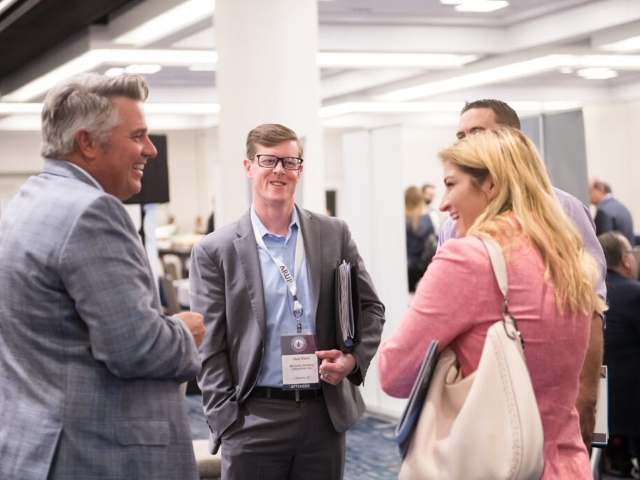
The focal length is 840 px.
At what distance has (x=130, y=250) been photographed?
1.72 metres

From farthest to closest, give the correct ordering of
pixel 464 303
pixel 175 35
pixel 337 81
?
1. pixel 337 81
2. pixel 175 35
3. pixel 464 303

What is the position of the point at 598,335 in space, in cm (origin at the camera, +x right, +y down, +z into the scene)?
(71, 24, 213)

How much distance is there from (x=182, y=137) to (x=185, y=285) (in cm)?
1005

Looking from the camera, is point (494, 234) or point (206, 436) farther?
point (206, 436)

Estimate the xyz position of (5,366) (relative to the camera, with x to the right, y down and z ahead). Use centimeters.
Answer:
(-66, 27, 177)

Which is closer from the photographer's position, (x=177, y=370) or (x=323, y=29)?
(x=177, y=370)

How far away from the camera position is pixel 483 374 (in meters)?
1.61

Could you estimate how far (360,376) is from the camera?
263cm

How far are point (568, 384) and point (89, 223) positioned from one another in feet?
3.44

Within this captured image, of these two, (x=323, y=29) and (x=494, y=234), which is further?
(x=323, y=29)

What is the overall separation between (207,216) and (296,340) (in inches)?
671

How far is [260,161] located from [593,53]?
329 inches

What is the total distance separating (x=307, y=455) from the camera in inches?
100

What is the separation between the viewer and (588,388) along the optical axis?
2.12 m

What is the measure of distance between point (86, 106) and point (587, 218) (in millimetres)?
1414

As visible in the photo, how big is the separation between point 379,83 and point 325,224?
10194 mm

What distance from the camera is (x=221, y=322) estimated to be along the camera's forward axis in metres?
2.62

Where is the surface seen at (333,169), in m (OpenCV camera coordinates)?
(0.30, -1.60, 19.20)

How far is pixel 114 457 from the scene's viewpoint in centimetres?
172

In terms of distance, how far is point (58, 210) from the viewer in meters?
1.70

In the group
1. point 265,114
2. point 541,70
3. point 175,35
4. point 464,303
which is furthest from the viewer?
point 541,70

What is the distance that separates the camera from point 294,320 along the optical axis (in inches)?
102
